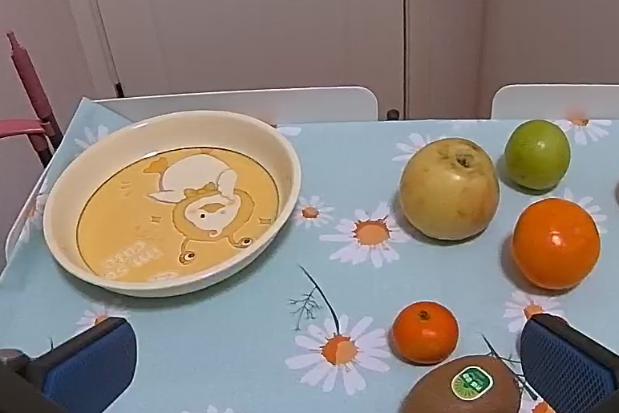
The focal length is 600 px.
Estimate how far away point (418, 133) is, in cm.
51.9
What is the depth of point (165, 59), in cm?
147.4
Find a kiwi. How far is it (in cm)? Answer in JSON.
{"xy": [463, 402], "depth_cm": 28.6}
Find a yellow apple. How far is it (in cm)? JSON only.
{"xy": [449, 192], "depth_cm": 39.2}
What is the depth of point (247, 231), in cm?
43.1
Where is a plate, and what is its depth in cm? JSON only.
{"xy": [177, 200], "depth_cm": 46.6}
